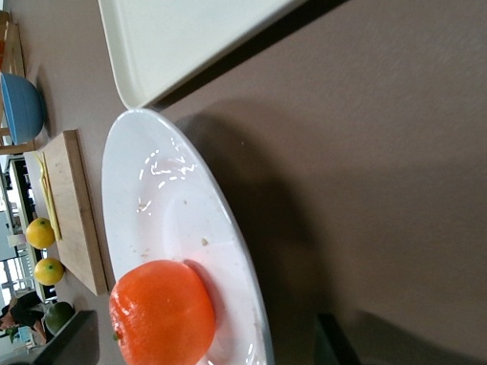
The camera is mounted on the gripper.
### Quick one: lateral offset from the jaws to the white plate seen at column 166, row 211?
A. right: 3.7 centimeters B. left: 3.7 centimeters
B. left: 3.7 centimeters

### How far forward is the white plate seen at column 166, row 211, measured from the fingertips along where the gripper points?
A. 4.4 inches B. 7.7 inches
A. 4.4 inches

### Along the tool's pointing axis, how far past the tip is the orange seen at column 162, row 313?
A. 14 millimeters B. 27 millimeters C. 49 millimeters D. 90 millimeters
C. 49 millimeters

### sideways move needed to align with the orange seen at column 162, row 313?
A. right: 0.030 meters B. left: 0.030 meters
B. left: 0.030 meters

